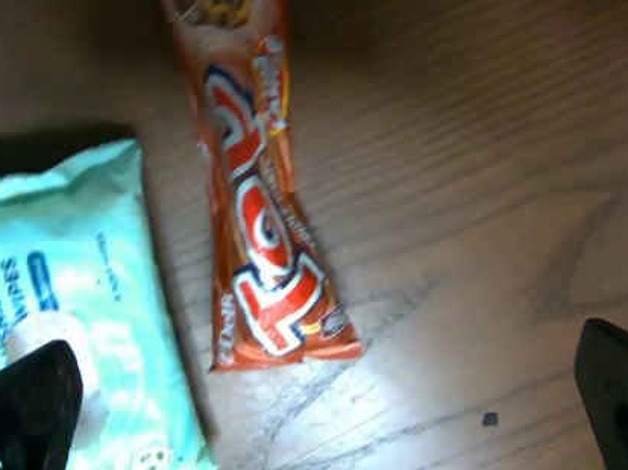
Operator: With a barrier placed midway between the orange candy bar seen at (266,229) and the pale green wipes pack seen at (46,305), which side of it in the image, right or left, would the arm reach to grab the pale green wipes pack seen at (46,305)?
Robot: Left
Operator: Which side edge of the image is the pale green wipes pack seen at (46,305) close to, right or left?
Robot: Left
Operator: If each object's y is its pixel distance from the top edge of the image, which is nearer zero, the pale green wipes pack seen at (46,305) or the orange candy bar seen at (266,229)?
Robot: The orange candy bar
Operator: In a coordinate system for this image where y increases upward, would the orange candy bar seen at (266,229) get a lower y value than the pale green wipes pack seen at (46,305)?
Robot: No
